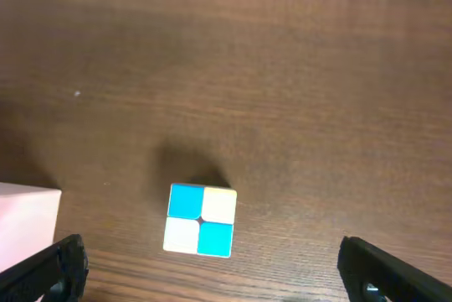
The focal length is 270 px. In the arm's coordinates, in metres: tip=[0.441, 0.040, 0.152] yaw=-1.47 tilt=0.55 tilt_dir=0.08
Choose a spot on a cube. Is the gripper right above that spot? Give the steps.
Cube: pixel (202, 209)
Where the gripper would land: (213, 215)
Offset right in the picture ≈ -0.009 m
Offset up in the picture ≈ 0.005 m
Picture right, in the arm's axes = (cos(yaw), sin(yaw)) = (cos(-1.47), sin(-1.47)) = (0.101, -0.995)
Picture up, in the arm's axes = (-sin(yaw), cos(yaw)) = (0.995, 0.101)
Move = offset right · picture right + offset up · picture up = -0.009 · (0.101, -0.995) + 0.005 · (0.995, 0.101) = (0.004, 0.009) m
New position = tip + move = (0.441, 0.040) + (0.004, 0.009) = (0.445, 0.049) m
Distance to move = √(0.004² + 0.009²) = 0.010 m
Lined up (within 0.02 m)? 0.010 < 0.02, so yes
